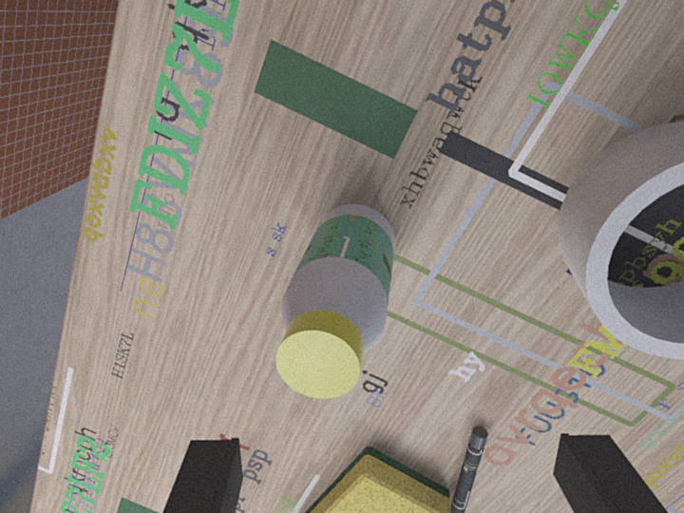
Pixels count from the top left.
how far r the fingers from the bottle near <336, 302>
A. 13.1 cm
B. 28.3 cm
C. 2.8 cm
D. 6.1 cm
D.
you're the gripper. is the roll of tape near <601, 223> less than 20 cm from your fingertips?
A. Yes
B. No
A.
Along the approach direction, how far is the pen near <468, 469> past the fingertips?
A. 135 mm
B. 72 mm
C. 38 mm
A.
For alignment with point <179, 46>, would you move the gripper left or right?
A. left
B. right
A.
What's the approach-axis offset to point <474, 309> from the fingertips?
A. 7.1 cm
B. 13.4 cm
B.
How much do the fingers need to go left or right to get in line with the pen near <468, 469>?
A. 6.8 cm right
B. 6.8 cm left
A.
